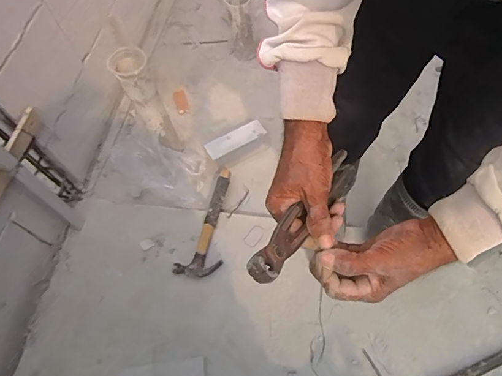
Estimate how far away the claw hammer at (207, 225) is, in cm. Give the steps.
Edges: (227, 170), (175, 274)
Actual size parallel to the image plane ≈ 34.3 cm
Apparent size = √((227 − 175)² + (274 − 170)²) = 116 px
Focal length ≈ 370 px
Distance from the camera = focal length × actual size / apparent size = 370 × 34.3 / 116 = 109.4 cm
